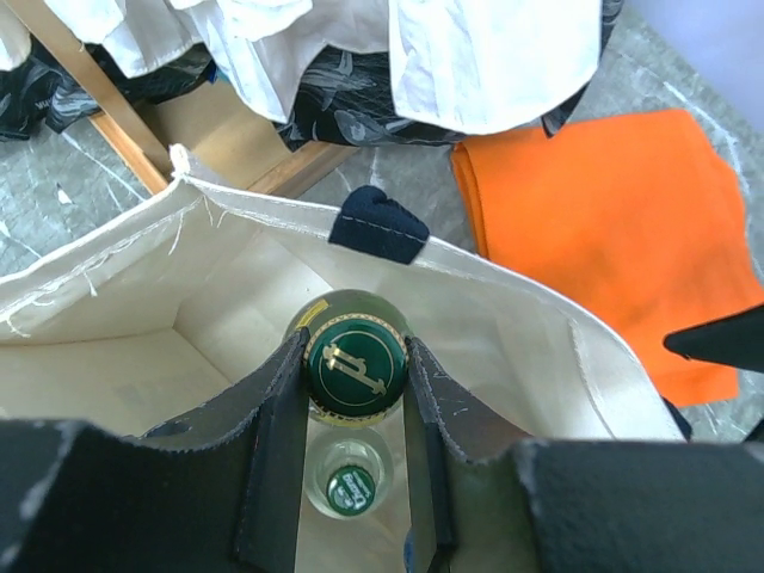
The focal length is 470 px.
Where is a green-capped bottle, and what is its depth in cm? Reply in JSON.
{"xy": [356, 357], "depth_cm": 12.3}
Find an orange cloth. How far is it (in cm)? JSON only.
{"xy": [618, 211], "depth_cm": 44.5}
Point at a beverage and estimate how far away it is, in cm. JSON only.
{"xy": [349, 462], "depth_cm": 26.3}
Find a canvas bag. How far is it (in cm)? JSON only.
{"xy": [131, 325], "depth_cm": 33.0}
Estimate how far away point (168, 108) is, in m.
0.453
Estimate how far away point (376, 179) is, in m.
0.469
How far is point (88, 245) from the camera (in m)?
0.181
